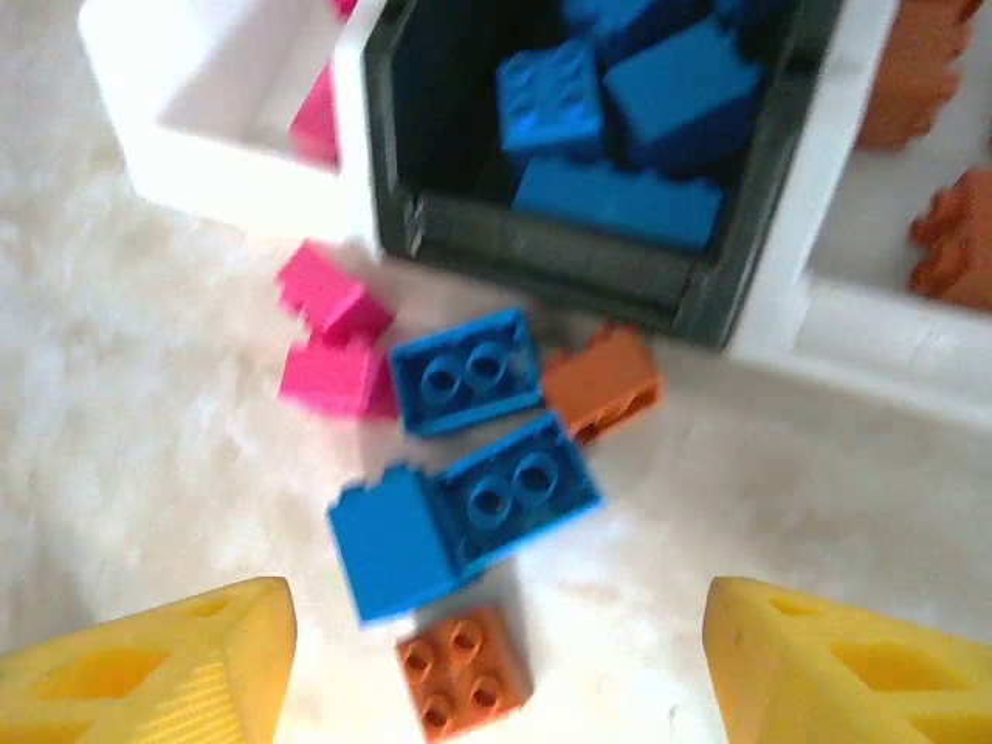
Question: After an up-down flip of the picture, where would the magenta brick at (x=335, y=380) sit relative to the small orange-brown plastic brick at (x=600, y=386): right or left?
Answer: left

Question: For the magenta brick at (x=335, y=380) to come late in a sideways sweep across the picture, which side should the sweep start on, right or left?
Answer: right

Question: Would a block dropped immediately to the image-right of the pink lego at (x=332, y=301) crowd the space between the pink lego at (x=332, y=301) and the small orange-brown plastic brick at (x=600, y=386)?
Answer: yes

